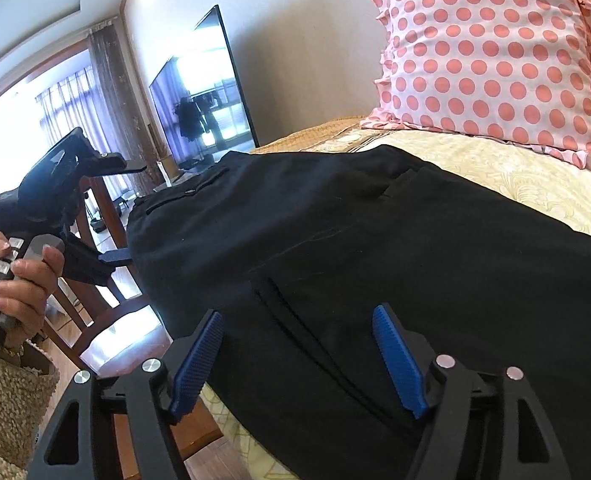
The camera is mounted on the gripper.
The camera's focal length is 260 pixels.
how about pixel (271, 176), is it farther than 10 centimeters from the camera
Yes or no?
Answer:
Yes.
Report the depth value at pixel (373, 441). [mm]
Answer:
Approximately 71 millimeters.
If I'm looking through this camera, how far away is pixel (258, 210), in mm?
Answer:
Approximately 228 millimeters.
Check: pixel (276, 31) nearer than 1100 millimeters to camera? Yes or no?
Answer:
Yes.
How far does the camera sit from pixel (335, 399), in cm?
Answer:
Approximately 8.9 centimeters.
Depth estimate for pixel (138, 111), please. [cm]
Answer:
Approximately 244.5 centimeters.
